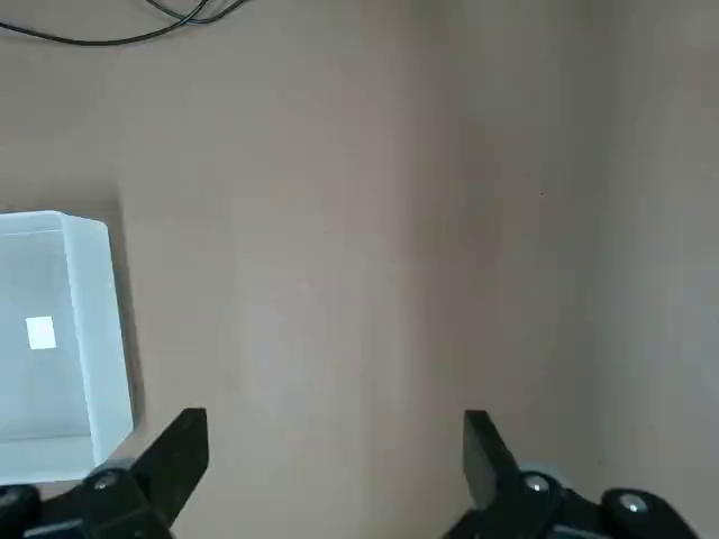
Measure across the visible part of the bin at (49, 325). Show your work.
Actual size ≈ 32.1 cm
Edges: (66, 215), (66, 478)
Apparent size = 478 − 215 = 263 px
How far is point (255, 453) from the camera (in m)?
0.624
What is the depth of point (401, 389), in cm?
61.6
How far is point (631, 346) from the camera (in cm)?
60.9
